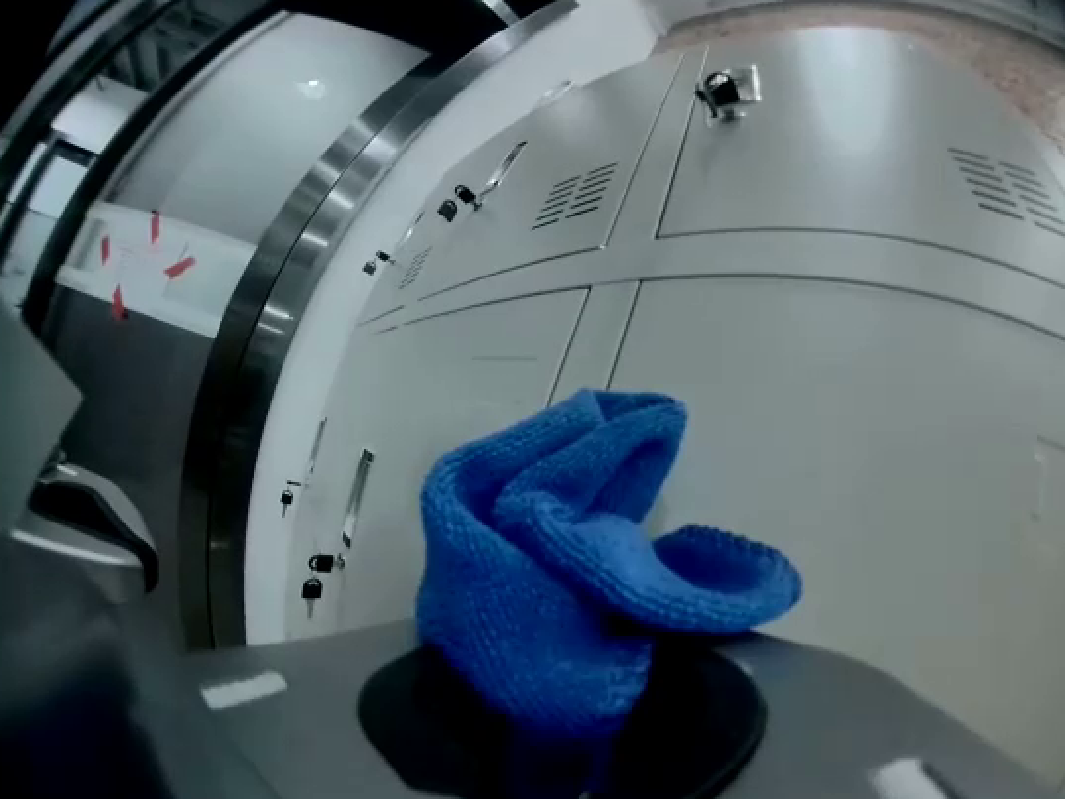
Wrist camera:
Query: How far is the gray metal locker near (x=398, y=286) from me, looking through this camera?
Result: That's 386 mm.
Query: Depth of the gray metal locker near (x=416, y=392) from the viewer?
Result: I'd say 243 mm.
